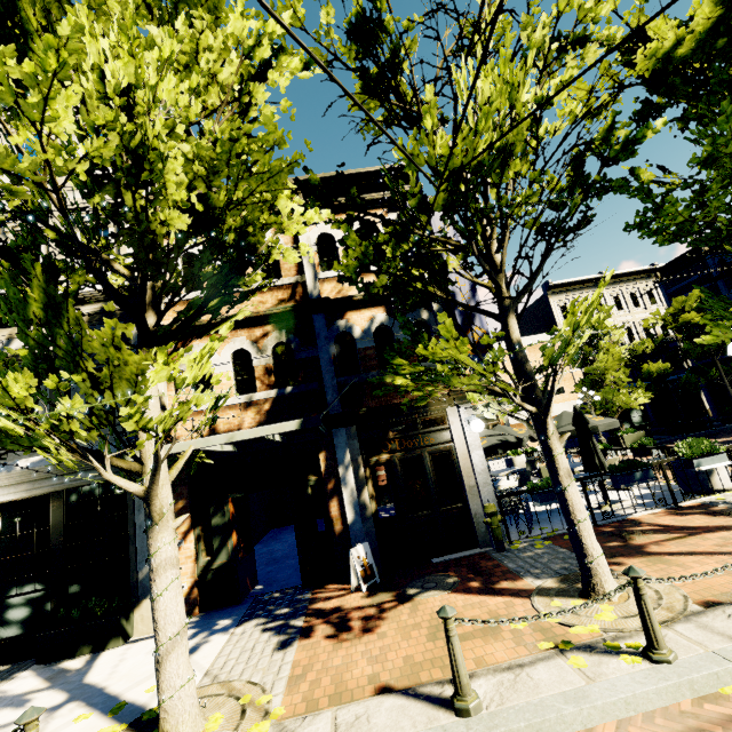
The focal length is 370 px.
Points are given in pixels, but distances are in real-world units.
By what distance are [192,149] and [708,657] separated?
23.9ft

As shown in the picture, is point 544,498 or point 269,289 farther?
point 269,289

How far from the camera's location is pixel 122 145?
334 centimetres

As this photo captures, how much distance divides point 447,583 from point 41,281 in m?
7.24

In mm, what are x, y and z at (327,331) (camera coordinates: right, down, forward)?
(-950, -865, 9070)

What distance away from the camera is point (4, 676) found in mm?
6379

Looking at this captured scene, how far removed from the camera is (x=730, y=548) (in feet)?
18.9

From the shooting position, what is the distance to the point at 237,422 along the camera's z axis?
8.44 m

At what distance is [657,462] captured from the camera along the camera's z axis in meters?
8.52

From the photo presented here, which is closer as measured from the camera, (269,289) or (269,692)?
(269,692)

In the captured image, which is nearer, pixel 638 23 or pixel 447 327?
pixel 447 327

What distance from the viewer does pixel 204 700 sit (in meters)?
4.43

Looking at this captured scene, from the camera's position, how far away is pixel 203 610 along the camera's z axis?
7613mm

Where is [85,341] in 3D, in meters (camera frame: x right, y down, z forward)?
(-2.90, -0.25, 3.78)

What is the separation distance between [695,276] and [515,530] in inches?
1117

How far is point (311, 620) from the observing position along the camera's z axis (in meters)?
6.20

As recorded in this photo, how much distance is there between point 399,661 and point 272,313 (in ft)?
23.6

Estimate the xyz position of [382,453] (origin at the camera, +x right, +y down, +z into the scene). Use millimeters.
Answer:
(391, 2062, 8625)

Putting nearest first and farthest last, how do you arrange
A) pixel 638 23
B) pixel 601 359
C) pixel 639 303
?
pixel 638 23, pixel 601 359, pixel 639 303

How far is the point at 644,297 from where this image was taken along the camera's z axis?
105ft

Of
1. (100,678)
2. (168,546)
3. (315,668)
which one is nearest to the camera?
(168,546)

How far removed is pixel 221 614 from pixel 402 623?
4000 mm

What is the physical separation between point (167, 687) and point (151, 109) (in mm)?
5758
